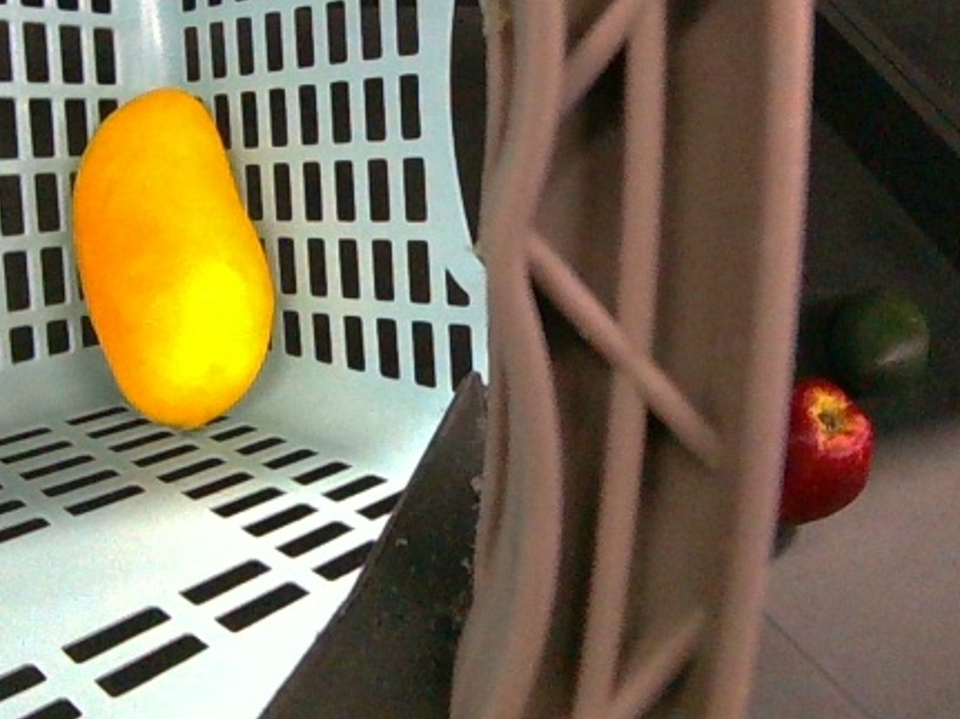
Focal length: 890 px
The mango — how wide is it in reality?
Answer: 6.0 cm.
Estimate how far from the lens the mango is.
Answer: 28.8 cm.
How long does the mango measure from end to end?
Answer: 10.9 cm.
